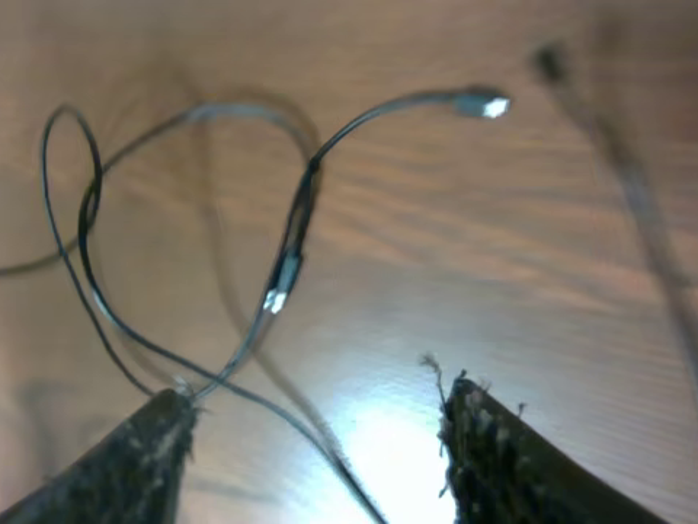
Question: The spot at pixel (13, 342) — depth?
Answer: 45.9 centimeters.

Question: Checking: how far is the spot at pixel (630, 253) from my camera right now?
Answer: 24.7 centimeters.

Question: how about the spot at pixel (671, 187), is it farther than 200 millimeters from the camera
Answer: Yes.

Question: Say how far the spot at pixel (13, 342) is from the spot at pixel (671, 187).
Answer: 56.2 centimeters.

